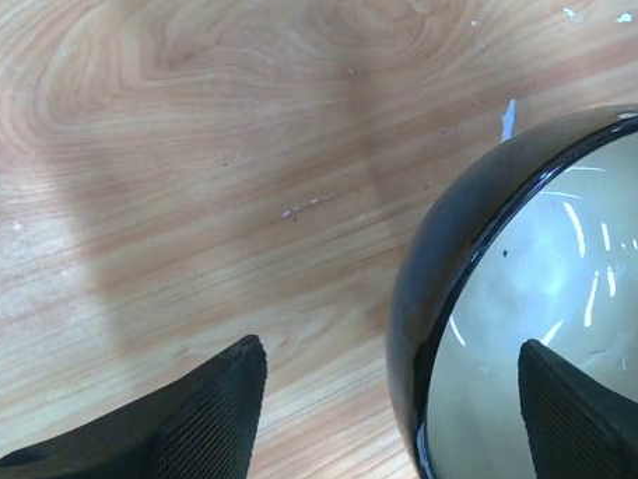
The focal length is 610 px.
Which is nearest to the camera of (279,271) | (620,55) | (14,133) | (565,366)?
(565,366)

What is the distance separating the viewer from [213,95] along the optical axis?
18.7cm

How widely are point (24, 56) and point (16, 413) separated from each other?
100 millimetres

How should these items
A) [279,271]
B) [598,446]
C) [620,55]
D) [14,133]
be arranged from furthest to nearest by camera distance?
[620,55]
[279,271]
[14,133]
[598,446]

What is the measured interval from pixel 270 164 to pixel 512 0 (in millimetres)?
103

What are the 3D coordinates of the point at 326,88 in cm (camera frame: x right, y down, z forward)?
(0.3, -4.7, 19.5)

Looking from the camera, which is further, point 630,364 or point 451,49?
point 451,49

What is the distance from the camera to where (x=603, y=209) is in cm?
17.8

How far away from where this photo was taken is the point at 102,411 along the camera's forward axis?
0.623 feet

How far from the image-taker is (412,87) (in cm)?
20.3

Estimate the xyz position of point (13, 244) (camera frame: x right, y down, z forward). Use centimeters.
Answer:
(-8.4, 0.2, 17.8)

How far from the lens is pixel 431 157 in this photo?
208 mm

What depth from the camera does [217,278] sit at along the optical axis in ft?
0.64

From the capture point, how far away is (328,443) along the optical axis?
0.696 ft

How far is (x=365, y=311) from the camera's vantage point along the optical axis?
209mm

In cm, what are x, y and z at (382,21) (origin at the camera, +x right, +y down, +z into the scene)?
(2.1, -7.0, 19.7)

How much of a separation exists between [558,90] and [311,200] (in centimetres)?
10.3

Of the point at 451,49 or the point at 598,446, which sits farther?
the point at 451,49

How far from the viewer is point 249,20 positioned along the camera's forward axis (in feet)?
0.61

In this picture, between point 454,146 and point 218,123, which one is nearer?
point 218,123

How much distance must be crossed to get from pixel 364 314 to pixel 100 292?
84 mm

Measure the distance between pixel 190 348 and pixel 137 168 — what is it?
0.187 ft
